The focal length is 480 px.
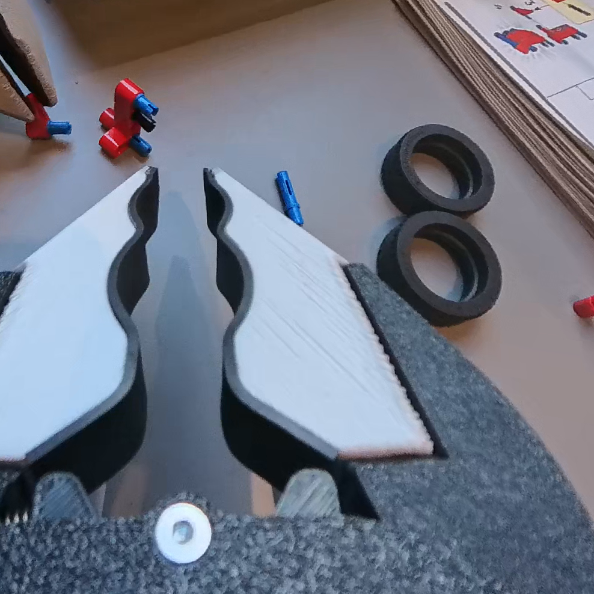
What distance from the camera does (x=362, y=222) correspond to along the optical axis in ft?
0.671

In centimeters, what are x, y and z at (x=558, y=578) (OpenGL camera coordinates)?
(2.6, -2.9, -6.5)

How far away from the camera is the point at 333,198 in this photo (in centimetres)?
20.3

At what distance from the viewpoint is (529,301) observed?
0.721ft

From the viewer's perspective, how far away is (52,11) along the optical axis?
0.182m

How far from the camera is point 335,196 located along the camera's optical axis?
8.02 inches

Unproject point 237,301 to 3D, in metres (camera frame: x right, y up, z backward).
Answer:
(-0.014, 0.000, -0.106)

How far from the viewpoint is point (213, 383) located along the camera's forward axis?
16.4 cm

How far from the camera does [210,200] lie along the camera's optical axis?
0.413ft

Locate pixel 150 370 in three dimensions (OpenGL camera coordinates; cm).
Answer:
(-4.9, -2.3, -15.8)

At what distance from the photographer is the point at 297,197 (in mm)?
198

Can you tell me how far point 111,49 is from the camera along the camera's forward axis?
0.614ft
